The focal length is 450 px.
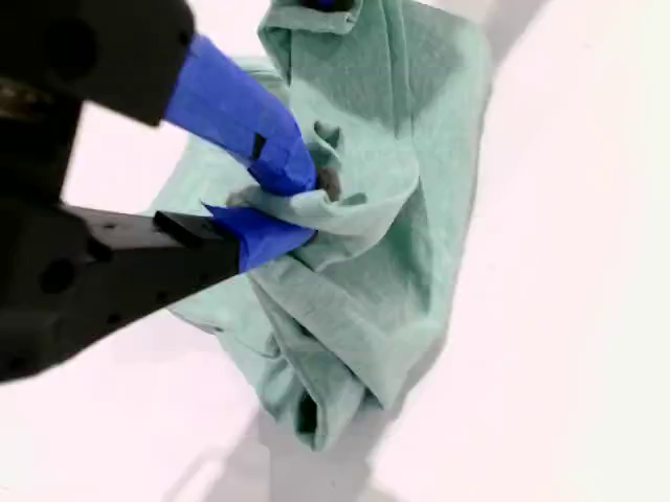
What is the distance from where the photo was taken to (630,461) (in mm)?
128

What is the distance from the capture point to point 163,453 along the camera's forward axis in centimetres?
21.5

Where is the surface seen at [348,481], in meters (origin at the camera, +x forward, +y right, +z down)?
(0.166, -0.004, 0.096)

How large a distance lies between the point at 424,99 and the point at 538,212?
0.065 meters

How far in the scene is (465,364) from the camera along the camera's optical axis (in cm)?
15.7

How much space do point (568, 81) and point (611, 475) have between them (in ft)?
0.467

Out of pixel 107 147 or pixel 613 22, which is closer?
pixel 613 22

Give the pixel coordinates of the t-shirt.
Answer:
[386,294]

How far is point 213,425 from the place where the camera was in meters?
0.206

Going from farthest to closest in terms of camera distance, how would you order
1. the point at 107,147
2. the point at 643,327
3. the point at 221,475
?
the point at 107,147 > the point at 221,475 > the point at 643,327

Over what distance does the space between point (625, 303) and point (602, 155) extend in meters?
0.055

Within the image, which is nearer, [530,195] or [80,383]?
[530,195]

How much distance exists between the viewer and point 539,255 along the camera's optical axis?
0.509 feet

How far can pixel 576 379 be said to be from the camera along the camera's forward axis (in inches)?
5.49

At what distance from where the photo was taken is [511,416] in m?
0.145

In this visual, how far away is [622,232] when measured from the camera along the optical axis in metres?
0.145

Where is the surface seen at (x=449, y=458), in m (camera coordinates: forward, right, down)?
(0.151, 0.030, 0.079)

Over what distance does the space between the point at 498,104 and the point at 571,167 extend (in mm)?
42
